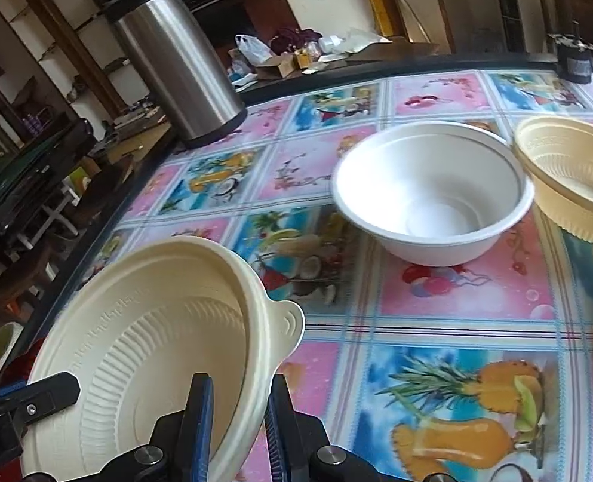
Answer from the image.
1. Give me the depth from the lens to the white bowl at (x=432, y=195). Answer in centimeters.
Approximately 31.0 cm.
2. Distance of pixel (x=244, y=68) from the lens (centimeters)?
About 221.9 cm from the camera.
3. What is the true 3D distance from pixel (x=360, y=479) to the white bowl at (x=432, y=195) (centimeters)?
28.3 cm or so.
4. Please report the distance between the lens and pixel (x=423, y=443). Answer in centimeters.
The camera is 17.5 cm from pixel (x=423, y=443).
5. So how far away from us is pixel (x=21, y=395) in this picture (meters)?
About 0.122 m from the camera.
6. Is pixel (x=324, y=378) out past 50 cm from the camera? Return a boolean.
false
